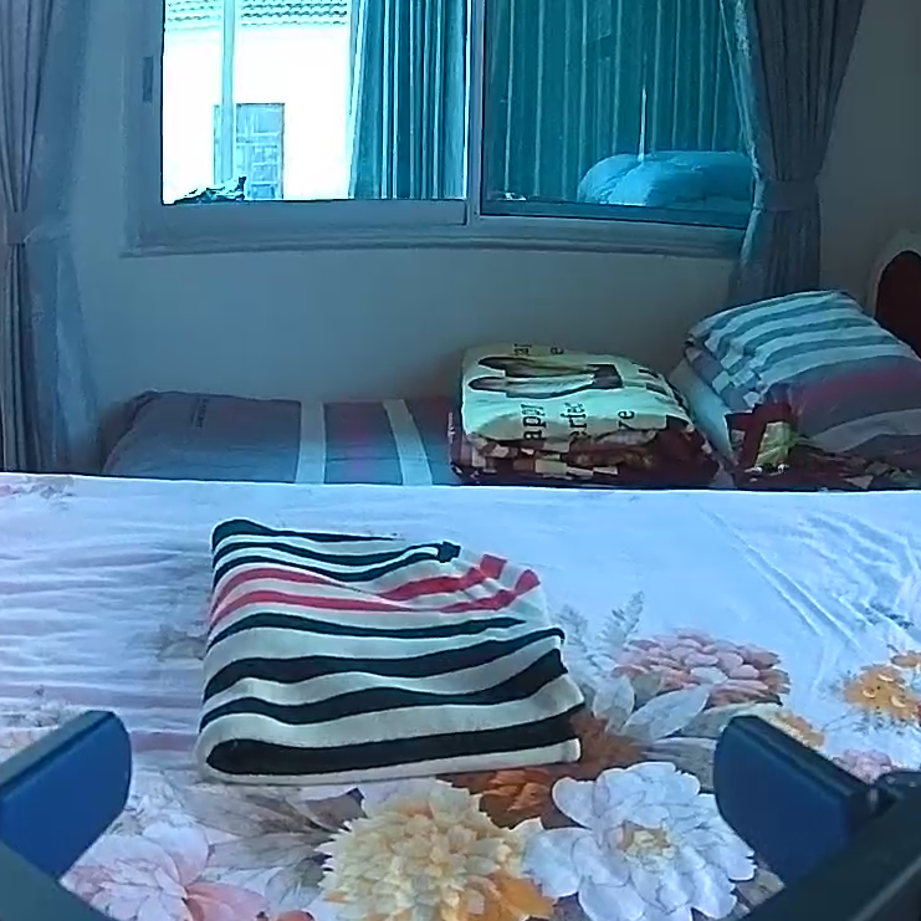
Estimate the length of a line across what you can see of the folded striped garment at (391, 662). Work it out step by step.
Actual span ≈ 20.1 cm
Edges: (206, 649), (571, 676)
Apparent span = √((571 - 206)² + (676 - 649)²) = 366 px
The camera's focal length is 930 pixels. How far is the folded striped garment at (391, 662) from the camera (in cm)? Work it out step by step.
Depth = focal length · actual span / apparent span = 930 · 20.1 / 366 = 51.1 cm
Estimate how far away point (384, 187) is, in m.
2.28
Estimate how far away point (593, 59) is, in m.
2.18
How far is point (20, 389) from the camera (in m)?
2.03
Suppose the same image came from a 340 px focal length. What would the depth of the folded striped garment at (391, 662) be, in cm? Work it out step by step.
Depth = focal length · actual span / apparent span = 340 · 20.1 / 366 = 18.7 cm
